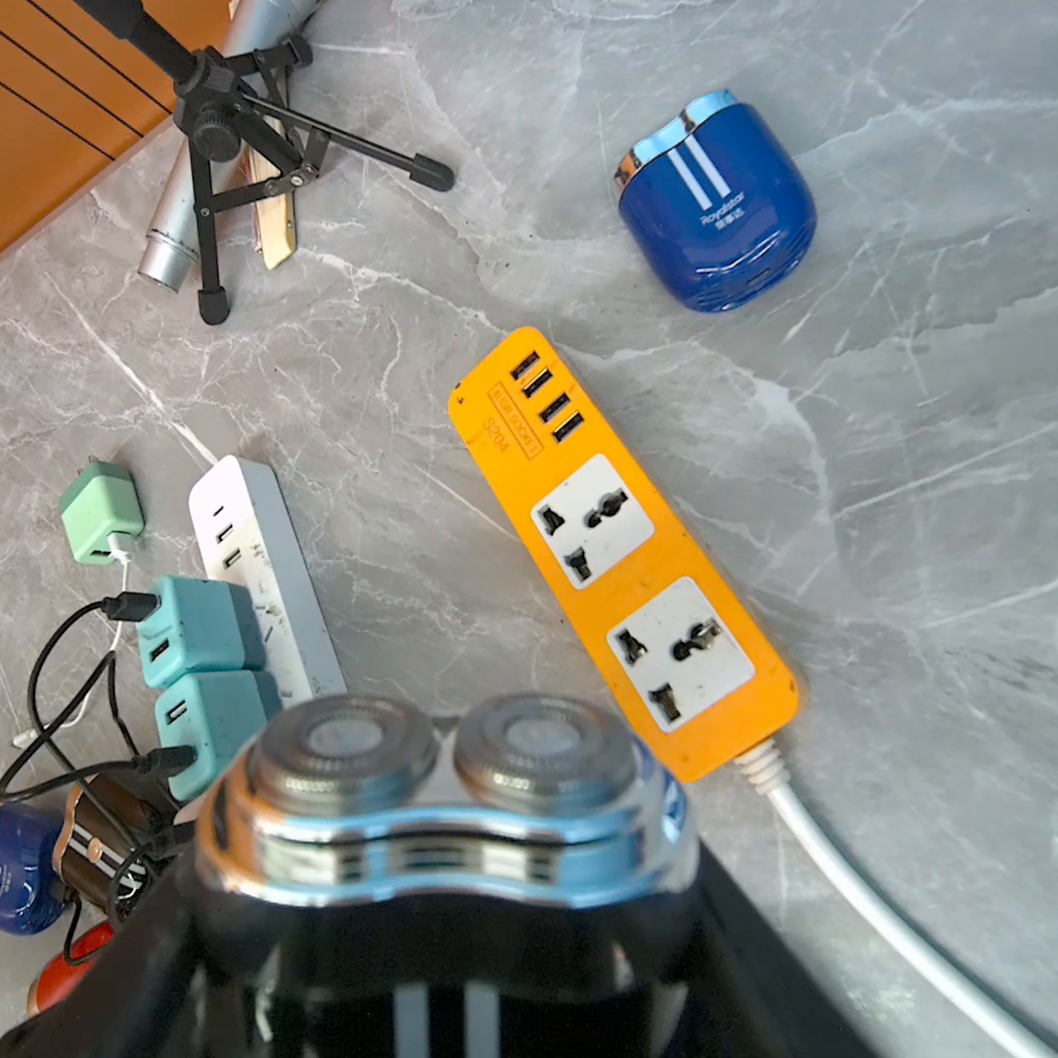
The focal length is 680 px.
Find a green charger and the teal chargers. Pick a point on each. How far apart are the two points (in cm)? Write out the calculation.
Green charger: pixel (99, 515), depth ≈ 40.0 cm
Teal chargers: pixel (199, 631), depth ≈ 28.2 cm
Difference in the image plane ≈ 10.9 cm
Depth difference = 40.0 - 28.2 = 11.8 cm
Total distance = √(difference in the image plane² + depth difference²) = √(10.9² + 11.8²) = 16.1 cm
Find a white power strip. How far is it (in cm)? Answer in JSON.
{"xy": [254, 565], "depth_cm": 32.3}
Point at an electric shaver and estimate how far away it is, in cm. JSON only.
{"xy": [446, 827], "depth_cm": 6.4}
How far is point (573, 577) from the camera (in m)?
0.235
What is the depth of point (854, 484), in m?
0.225
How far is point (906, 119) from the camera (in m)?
0.240
